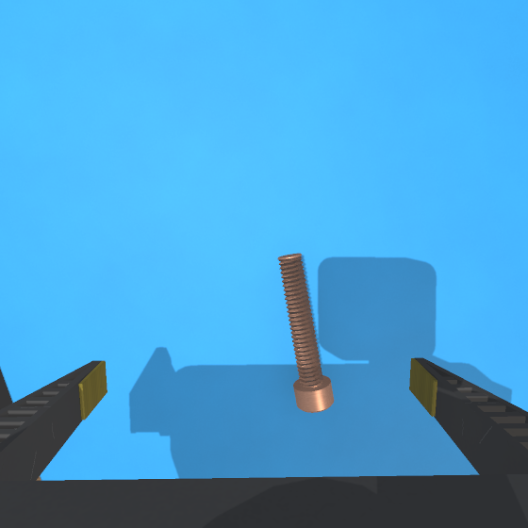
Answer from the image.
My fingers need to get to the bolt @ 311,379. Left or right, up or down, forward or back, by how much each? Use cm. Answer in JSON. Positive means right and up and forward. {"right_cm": 2.5, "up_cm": -2.3, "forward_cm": 4.4}
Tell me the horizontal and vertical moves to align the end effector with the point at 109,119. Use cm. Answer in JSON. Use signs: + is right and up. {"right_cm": -7.1, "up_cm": 10.0}
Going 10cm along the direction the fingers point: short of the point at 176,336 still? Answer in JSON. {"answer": false}
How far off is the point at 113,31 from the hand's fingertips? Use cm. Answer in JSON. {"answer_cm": 16.8}
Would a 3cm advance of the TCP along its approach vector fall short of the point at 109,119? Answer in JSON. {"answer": true}
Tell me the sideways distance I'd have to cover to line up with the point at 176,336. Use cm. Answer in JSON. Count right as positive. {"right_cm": -4.2}
